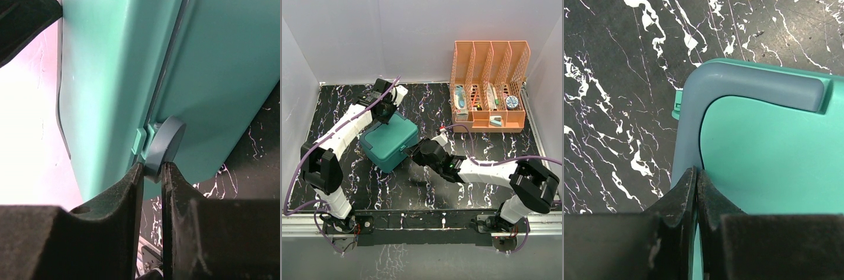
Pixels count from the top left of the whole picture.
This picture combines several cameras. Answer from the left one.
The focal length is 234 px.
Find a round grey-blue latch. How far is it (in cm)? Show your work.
Position in the image: (166, 144)
Opposite edges: (148, 178), (178, 119)
Size in the image = √((178 − 148)² + (178 − 119)²) = 66 px
Actual size ≈ 4.1 cm
Depth = focal length × actual size ÷ size in the image = 234 × 4.1 ÷ 66 = 14.5 cm
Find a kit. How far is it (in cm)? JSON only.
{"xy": [112, 73], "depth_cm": 12.5}
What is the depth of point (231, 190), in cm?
26.7
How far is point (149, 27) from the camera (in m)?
0.108
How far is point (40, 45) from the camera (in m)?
0.574
